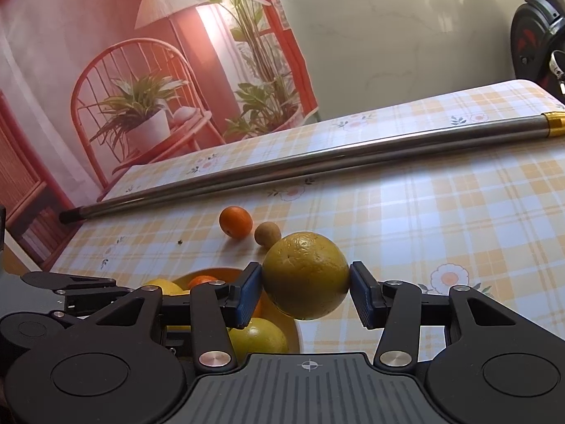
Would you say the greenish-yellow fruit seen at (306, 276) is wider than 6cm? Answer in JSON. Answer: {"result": false}
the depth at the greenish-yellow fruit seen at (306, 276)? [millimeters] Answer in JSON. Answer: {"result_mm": 120}
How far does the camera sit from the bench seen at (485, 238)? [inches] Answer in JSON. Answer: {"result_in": 9.1}
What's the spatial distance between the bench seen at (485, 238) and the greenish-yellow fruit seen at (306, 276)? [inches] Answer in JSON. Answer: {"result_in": 7.4}
